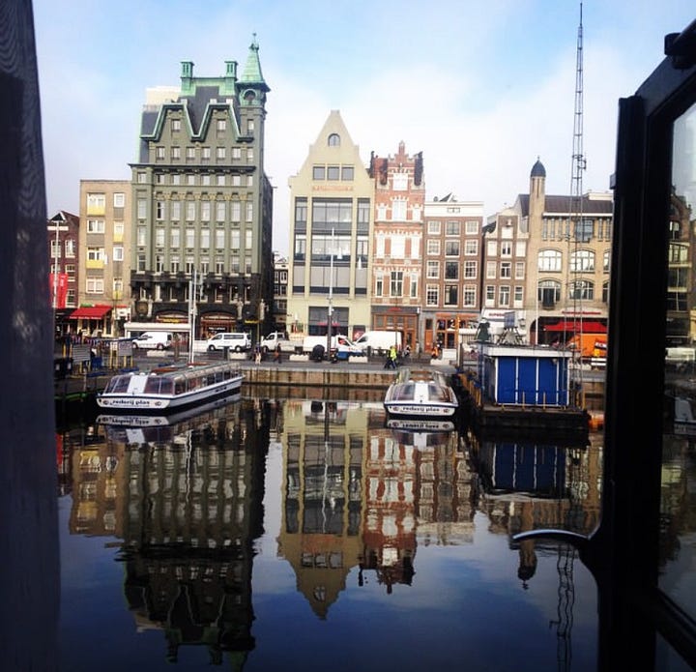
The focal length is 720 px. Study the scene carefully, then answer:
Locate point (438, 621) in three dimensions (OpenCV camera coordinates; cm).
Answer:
(133, 418, 1056)

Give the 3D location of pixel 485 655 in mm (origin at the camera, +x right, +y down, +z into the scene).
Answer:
(1804, 4178, 9438)

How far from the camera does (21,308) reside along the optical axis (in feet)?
7.84

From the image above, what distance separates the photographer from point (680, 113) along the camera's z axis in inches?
91.4

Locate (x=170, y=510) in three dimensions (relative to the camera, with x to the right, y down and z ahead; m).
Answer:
(-4.03, 3.95, 16.38)

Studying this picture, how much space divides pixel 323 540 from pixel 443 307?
163ft

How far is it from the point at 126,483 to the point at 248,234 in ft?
159

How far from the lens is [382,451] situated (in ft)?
80.8

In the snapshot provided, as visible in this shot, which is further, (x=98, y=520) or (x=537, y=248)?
(x=537, y=248)

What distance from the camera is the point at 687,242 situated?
7.73 feet

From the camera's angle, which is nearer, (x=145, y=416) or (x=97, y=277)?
(x=145, y=416)

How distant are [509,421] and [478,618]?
18901 mm

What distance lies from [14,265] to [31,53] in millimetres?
767

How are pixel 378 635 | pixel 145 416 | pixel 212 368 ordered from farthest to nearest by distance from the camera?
pixel 212 368 → pixel 145 416 → pixel 378 635

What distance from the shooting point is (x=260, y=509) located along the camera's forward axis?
55.0 feet

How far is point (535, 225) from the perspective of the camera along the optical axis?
60.7 meters

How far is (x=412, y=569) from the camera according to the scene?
12930 mm

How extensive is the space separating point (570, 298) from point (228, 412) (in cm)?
3456

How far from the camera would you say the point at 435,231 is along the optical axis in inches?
2470

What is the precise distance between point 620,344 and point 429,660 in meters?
7.84

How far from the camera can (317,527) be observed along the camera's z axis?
50.6ft

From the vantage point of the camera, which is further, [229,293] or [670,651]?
[229,293]

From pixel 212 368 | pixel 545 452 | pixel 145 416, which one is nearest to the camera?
pixel 545 452
